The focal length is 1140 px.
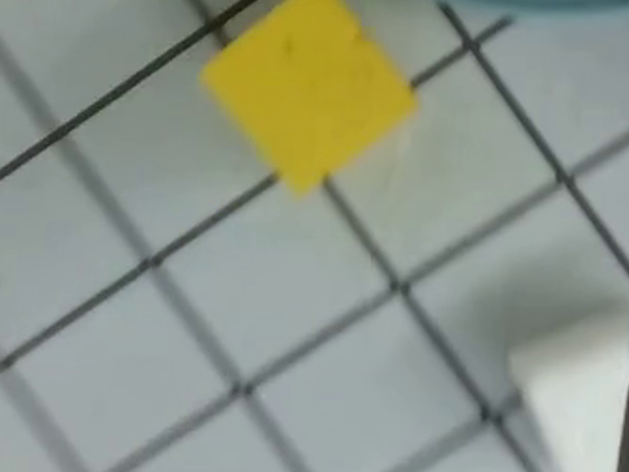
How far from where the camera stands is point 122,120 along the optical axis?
0.29 meters

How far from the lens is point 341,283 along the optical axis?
0.29m

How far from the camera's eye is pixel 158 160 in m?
0.29

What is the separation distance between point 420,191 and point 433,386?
50 mm

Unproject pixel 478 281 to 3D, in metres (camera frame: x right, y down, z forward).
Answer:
(0.042, 0.012, 0.292)

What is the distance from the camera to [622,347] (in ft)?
0.87

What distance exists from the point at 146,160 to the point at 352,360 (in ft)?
0.24

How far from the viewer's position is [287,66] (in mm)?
250

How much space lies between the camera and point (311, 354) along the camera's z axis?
0.30m

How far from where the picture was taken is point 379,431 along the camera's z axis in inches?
11.72

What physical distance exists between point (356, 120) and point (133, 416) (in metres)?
0.10

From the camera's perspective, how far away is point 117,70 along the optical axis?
0.949ft

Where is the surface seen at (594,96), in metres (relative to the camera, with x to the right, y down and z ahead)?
(0.070, -0.035, 0.285)

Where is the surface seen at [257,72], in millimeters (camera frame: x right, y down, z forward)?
(-13, -36, 250)

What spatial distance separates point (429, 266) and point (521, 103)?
47mm

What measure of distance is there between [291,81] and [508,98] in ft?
0.21

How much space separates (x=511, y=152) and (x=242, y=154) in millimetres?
68

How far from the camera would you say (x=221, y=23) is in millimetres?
287
